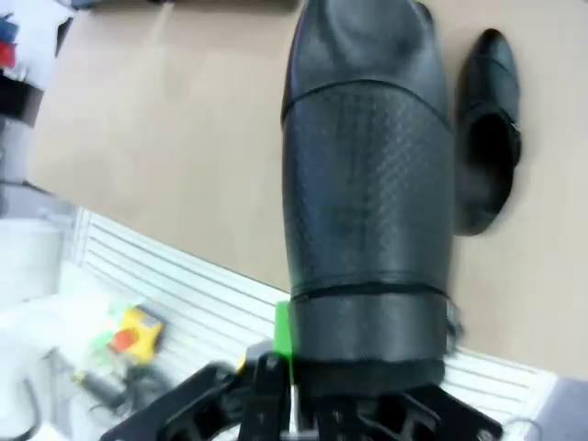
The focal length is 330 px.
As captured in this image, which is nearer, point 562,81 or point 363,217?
point 363,217

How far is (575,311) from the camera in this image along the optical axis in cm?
31.9

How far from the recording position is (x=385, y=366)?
0.304 feet

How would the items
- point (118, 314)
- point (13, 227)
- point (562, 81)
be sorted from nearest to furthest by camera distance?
1. point (562, 81)
2. point (118, 314)
3. point (13, 227)

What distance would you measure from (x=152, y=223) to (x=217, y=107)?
185 millimetres

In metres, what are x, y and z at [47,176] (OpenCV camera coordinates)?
(-0.455, -0.091, 0.494)

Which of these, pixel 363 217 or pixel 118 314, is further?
pixel 118 314

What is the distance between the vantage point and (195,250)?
1.405 feet

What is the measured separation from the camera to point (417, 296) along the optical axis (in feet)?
0.324

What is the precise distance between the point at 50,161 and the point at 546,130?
785 millimetres

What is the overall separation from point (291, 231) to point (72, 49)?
66.1 centimetres

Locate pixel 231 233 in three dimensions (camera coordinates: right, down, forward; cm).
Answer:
(-7.9, 0.9, 41.6)

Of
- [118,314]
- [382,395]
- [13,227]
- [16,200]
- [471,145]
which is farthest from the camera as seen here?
[16,200]

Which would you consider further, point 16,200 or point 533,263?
point 16,200

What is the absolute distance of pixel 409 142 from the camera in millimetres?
103

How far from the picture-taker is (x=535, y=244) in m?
0.334

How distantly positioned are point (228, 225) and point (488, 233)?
0.319 m

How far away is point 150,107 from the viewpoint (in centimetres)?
43.9

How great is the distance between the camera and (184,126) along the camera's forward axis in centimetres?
42.7

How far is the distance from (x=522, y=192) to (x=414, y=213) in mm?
334

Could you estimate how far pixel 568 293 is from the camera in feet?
1.057

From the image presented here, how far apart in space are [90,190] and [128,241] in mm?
174

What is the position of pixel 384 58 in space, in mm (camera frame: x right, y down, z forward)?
(32, -59, 104)
